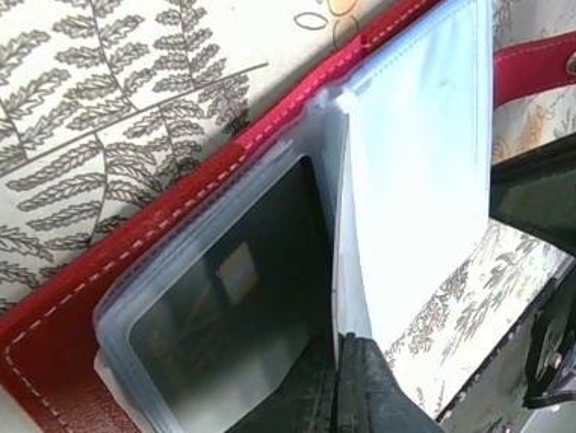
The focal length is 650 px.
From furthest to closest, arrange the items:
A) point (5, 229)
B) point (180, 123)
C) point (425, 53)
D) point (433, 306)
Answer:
point (433, 306), point (425, 53), point (180, 123), point (5, 229)

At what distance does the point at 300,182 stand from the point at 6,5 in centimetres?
6.4

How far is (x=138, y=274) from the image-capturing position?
111 mm

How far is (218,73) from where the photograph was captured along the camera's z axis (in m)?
0.125

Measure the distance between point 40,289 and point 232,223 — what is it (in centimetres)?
3.5

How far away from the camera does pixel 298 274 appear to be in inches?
5.50

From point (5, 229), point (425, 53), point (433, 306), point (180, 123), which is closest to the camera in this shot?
point (5, 229)

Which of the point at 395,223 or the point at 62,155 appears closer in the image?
the point at 62,155

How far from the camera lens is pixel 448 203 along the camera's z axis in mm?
191

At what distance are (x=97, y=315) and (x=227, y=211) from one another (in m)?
0.030

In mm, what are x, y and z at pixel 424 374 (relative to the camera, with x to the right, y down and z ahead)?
(56, 65, 259)

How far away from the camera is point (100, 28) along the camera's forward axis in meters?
0.104

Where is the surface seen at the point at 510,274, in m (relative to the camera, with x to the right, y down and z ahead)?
(0.110, 0.029, 0.311)

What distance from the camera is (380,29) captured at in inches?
6.15

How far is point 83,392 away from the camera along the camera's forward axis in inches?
4.36

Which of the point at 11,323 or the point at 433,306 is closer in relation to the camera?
the point at 11,323

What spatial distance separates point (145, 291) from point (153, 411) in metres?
0.022

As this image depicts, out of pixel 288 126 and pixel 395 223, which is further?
pixel 395 223

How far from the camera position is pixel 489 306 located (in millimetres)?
300

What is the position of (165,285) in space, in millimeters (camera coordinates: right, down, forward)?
(-21, 12, 113)

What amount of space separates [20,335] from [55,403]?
14mm

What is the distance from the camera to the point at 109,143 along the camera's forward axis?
0.363 feet
